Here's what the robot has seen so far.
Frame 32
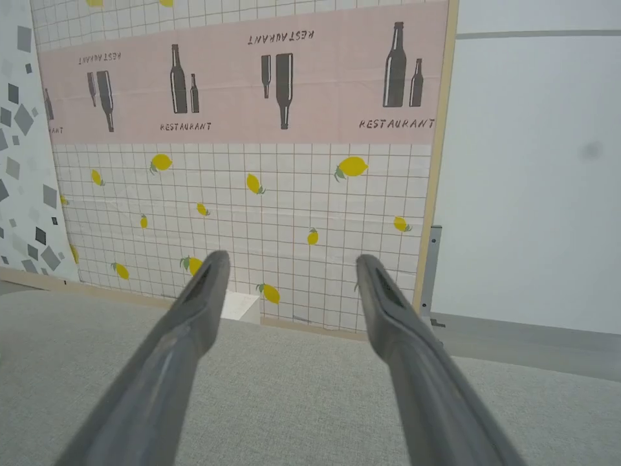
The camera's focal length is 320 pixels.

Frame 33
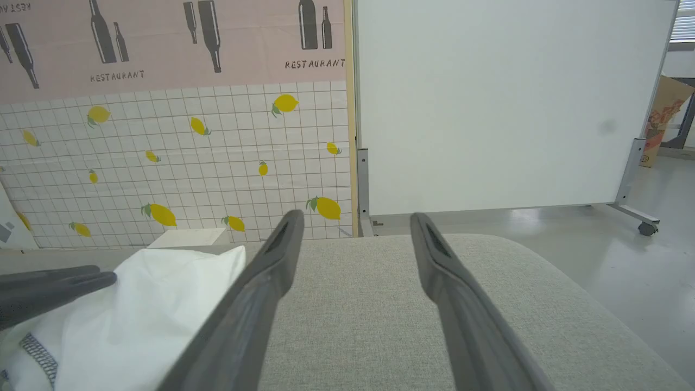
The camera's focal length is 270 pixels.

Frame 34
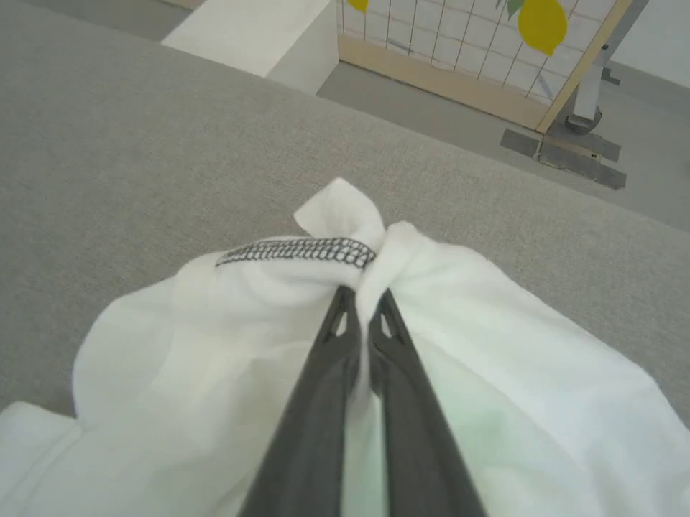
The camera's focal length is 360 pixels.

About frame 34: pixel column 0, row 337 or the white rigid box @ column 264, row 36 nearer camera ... Pixel column 0, row 337.
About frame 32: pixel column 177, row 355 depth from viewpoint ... 7 cm.
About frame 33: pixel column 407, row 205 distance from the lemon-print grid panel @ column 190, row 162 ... 82 cm.
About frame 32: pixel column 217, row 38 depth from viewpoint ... 83 cm.
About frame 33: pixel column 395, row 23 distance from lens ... 88 cm.
